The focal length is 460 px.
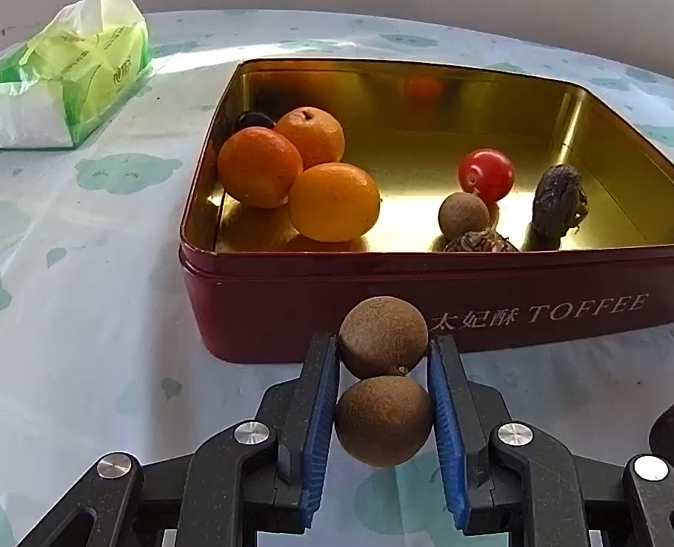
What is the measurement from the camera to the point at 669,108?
361 millimetres

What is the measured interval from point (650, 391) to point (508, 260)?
0.309 ft

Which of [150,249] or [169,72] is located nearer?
[150,249]

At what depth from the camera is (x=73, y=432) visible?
13.3 cm

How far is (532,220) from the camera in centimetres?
21.4

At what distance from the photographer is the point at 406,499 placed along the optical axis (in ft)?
0.420

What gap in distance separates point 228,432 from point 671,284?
179 mm

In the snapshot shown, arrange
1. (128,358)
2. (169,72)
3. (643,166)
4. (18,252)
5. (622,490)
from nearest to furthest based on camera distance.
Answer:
(622,490), (128,358), (18,252), (643,166), (169,72)

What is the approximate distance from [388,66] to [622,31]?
58.9 cm

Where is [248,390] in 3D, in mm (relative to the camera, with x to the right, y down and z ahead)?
(-31, 41, 154)

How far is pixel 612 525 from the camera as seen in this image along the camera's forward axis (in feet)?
0.208

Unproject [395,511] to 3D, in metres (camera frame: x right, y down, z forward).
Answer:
(0.016, 0.073, 0.125)

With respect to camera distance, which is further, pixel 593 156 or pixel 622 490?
pixel 593 156

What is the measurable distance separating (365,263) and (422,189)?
127mm

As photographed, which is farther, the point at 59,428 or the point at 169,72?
the point at 169,72

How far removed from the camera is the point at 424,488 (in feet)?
0.427

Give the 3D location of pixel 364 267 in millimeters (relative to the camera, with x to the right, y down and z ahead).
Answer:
(8, -2, 133)

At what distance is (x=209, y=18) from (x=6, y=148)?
0.330 metres

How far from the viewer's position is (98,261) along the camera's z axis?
0.632 ft

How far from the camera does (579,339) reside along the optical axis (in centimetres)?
17.3

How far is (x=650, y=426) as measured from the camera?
14.0 centimetres

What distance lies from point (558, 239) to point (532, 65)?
1.072 ft

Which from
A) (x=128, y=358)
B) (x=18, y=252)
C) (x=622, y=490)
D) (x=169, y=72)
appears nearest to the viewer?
(x=622, y=490)
